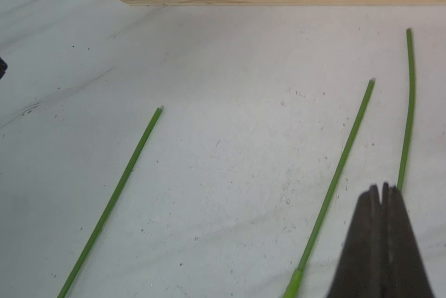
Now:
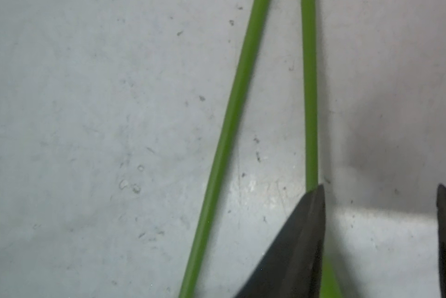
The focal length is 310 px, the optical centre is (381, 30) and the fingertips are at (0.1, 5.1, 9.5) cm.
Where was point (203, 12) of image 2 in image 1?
[333, 119]
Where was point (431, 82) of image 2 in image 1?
[425, 155]
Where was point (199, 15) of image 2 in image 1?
[331, 120]
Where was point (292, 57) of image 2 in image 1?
[367, 141]
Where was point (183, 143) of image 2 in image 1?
[314, 179]
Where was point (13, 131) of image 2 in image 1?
[241, 169]
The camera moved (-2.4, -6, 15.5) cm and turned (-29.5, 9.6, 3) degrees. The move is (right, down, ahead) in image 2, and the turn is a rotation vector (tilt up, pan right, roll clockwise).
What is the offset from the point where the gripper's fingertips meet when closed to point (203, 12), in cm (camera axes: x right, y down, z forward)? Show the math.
Same point in image 1: (333, 119)
Lens distortion: small
With the camera's turn undone = (333, 119) rotated by (29.5, -9.6, -3) degrees = (278, -40)
Parallax in x = 278 - 203 = 75 px
Pixels from centre = 278 - 381 = -103 px
Depth = (focal length * move right - pixels from centre * move ahead) / parallax = (310 * (-2.4) - (-103) * 15.5) / 75 = (-744 - (-1596.5)) / 75 = 852.5 / 75 = 11.4 cm
Right of the camera = (x - centre x) * depth / focal length = (203 - 381) * 11.4 / 310 = -6.5 cm
Down from the camera = (y - centre y) * depth / focal length = (12 - 30) * 11.4 / 310 = -0.7 cm
Offset = (right, down, depth) - fingertips = (-6.5, -0.7, 11.4) - (0.1, 5.1, 9.5) = (-6.6, -5.8, 1.9) cm
Between the fingers? no
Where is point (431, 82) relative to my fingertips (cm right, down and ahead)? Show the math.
Same point in image 1: (425, 155)
Lens distortion: small, but non-square pixels can throw off triangulation
Estimated depth: about 10.9 cm
Right of the camera = (x - centre x) * depth / focal length = (431 - 381) * 10.9 / 310 = 1.8 cm
Down from the camera = (y - centre y) * depth / focal length = (82 - 30) * 10.9 / 310 = 1.8 cm
Offset = (right, down, depth) - fingertips = (1.8, 1.8, 10.9) - (0.1, 5.1, 9.5) = (1.7, -3.3, 1.4) cm
Between the fingers? no
